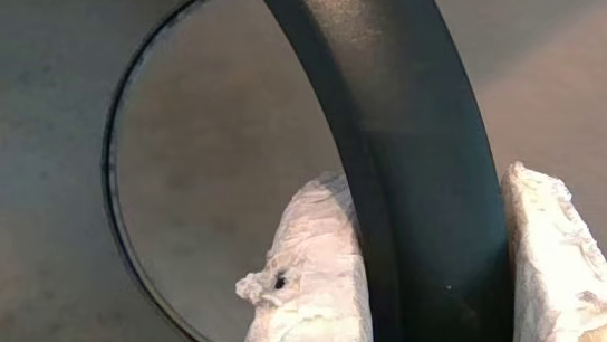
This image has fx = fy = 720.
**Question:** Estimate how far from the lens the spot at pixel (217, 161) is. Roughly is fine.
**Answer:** Looks like 59 cm.

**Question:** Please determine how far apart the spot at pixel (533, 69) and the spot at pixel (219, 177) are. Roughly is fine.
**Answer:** I'd say 28 cm.

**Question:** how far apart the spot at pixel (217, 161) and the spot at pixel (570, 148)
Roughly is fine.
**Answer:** Close to 31 cm.

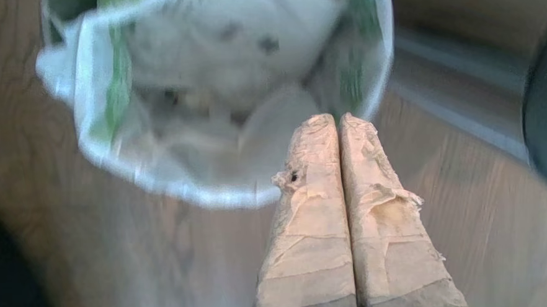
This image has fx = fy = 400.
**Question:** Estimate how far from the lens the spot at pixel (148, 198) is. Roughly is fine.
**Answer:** Looks like 64 cm.

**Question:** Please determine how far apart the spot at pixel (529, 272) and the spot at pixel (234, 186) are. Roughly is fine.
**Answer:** I'd say 72 cm.

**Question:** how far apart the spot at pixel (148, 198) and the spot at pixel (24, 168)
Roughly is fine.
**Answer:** Close to 17 cm.

